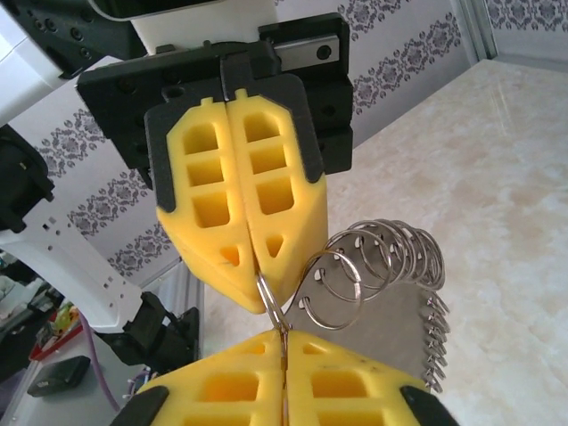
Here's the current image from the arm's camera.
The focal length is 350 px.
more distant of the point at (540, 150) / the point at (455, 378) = The point at (540, 150)
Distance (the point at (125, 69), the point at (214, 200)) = 59 millimetres
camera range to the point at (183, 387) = 64 millimetres
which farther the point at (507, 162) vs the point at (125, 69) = The point at (507, 162)
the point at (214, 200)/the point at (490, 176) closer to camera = The point at (214, 200)
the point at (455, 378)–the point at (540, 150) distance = 323 millimetres
